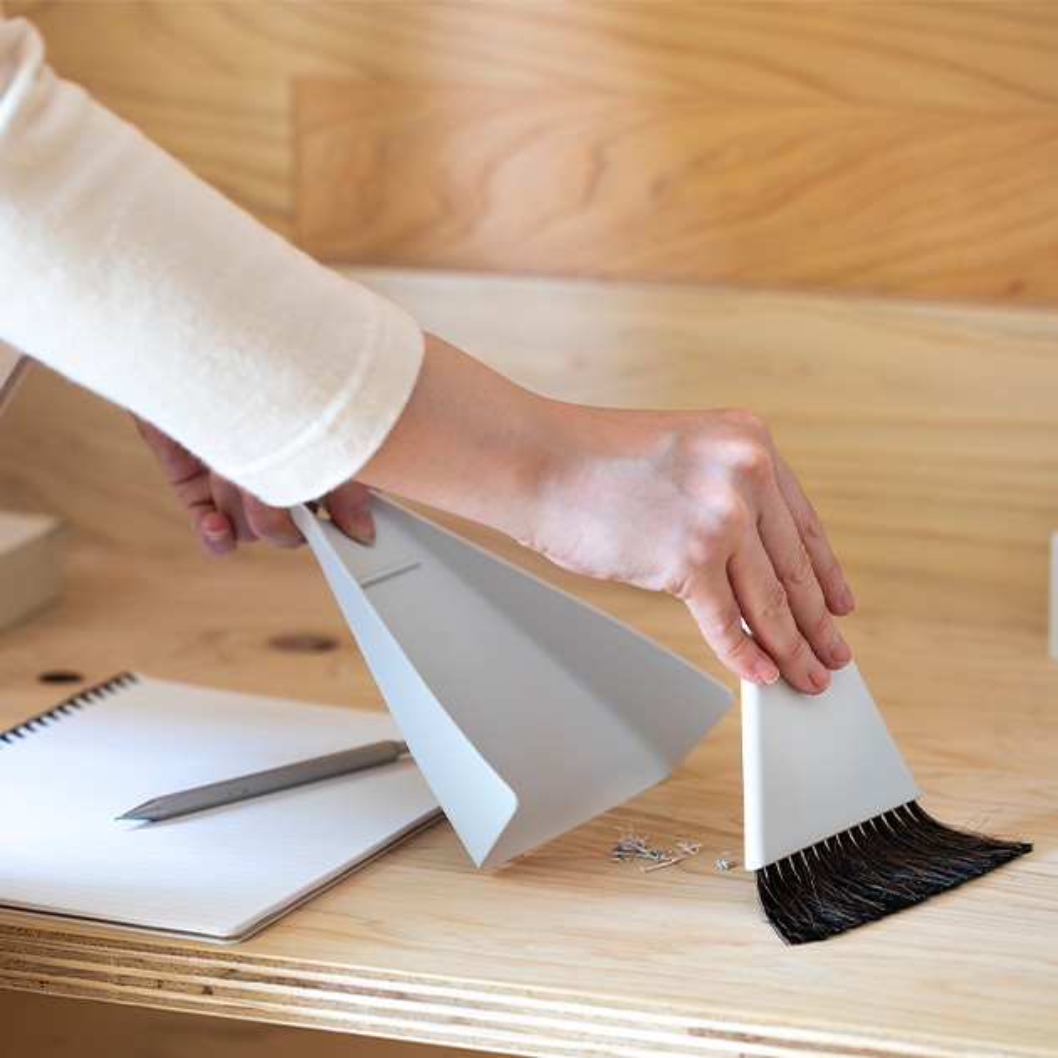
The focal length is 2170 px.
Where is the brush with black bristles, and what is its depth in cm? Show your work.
Pixel: (840, 813)
Edge pixels: (746, 686), (907, 904)
Size in the image = √((907 − 746)² + (904 − 686)²) = 271 px
True size ≈ 10.9 cm
Depth = focal length × true size ÷ size in the image = 2170 × 10.9 ÷ 271 = 87.3 cm
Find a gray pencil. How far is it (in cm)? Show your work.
Pixel: (269, 780)
Edge pixels: (118, 817), (407, 746)
Size in the image = √((407 − 118)² + (817 − 746)²) = 298 px
True size ≈ 12.8 cm
Depth = focal length × true size ÷ size in the image = 2170 × 12.8 ÷ 298 = 93.2 cm
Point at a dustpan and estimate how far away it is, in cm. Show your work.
Pixel: (508, 684)
Edge pixels: (293, 516), (649, 785)
Size in the image = √((649 − 293)² + (785 − 516)²) = 446 px
True size ≈ 18.7 cm
Depth = focal length × true size ÷ size in the image = 2170 × 18.7 ÷ 446 = 91.0 cm
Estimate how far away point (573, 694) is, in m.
0.922
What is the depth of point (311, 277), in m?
0.775
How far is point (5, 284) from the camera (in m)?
0.740
